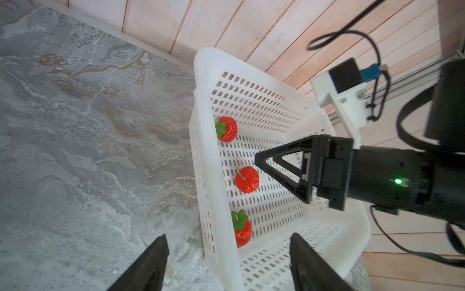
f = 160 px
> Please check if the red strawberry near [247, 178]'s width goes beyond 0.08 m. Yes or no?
no
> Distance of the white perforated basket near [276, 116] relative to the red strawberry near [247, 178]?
My estimate is 139 mm.
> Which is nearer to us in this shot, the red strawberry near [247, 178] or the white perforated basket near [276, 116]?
The red strawberry, by the look of it.
